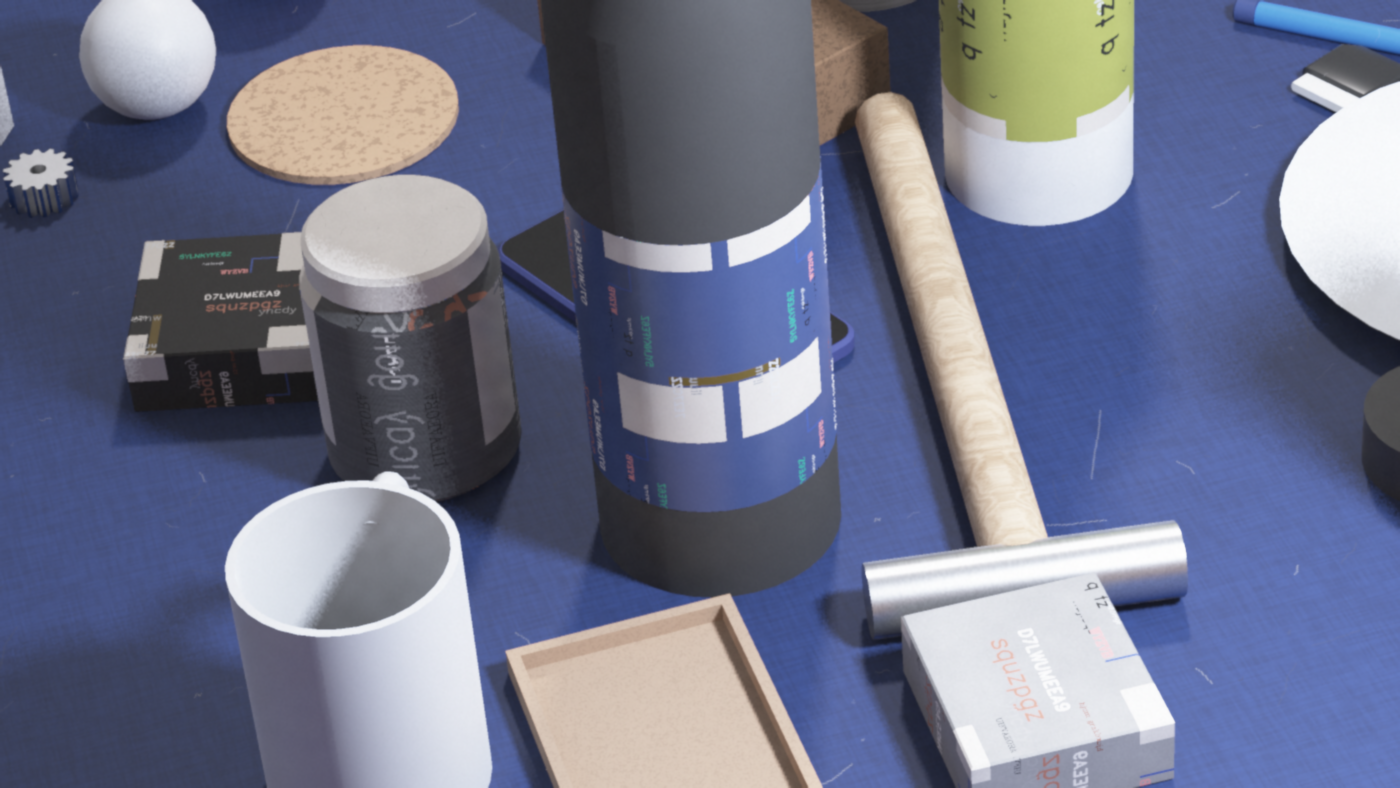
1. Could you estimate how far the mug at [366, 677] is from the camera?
3.9 feet
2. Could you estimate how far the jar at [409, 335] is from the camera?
4.3 feet
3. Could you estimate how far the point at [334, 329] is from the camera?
4.3 feet
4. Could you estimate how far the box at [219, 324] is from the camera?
4.7 feet
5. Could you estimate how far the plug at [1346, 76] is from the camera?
5.0 feet
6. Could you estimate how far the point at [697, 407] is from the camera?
4.2 feet
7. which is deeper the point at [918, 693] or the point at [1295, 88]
The point at [1295, 88]
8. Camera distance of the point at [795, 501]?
4.3 feet
